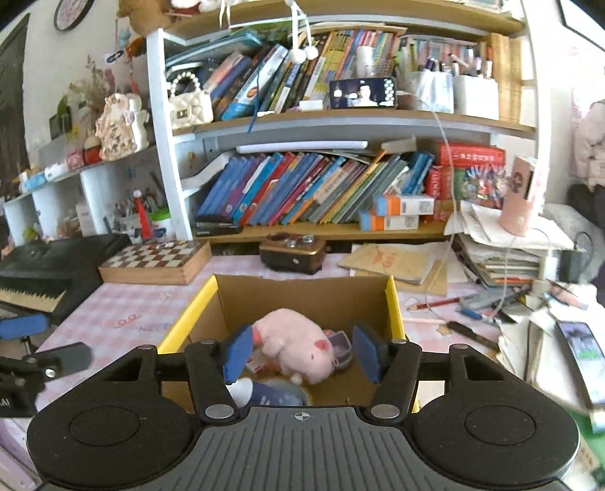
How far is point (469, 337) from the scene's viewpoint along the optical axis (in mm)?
370

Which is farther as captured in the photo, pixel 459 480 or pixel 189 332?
pixel 189 332

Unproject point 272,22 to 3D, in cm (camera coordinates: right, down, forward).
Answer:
(-6.4, -49.2, 42.1)

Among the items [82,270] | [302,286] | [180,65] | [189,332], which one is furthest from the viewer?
[82,270]

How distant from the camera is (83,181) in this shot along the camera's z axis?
2.318ft

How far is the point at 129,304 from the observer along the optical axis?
0.522 m

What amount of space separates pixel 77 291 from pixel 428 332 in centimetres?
77.3

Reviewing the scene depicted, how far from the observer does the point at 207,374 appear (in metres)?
0.072

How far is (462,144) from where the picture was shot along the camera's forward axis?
2.048 feet

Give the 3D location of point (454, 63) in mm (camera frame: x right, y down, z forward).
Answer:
(345, -455, 457)

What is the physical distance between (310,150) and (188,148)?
370 millimetres

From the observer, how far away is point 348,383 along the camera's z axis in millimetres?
332

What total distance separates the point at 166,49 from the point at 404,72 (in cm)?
58.9

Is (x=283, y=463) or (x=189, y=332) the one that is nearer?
(x=283, y=463)

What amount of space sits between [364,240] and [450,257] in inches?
8.58

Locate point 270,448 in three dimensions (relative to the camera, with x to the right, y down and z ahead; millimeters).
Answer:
(-6, 34, 43)

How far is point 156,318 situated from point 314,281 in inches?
12.99

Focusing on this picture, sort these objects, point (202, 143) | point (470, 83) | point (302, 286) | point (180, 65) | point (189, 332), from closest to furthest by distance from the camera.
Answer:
point (189, 332) < point (302, 286) < point (470, 83) < point (180, 65) < point (202, 143)

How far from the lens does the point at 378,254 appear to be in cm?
61.8

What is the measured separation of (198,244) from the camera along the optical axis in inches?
26.16

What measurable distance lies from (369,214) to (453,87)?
0.374 meters

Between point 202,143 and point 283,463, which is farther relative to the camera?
point 202,143

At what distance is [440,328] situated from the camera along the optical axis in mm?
398
